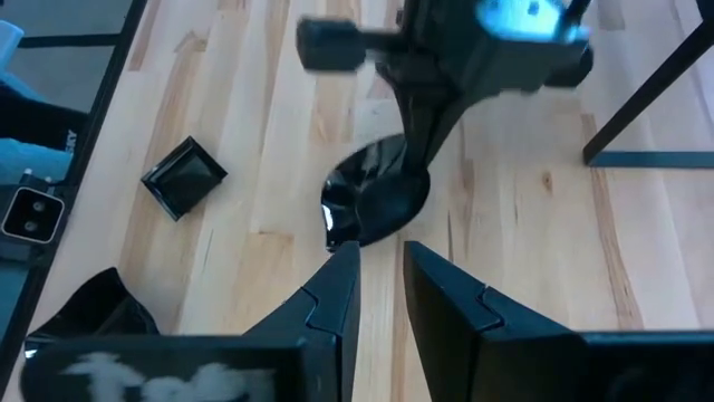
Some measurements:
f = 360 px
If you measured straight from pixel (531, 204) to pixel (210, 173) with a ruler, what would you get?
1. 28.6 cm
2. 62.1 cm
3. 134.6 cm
1
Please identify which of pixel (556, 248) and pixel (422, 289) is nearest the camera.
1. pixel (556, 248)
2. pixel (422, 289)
2
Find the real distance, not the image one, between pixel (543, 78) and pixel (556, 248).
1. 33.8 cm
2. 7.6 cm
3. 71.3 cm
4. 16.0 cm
4
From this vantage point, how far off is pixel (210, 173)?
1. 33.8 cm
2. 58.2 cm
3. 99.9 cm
1
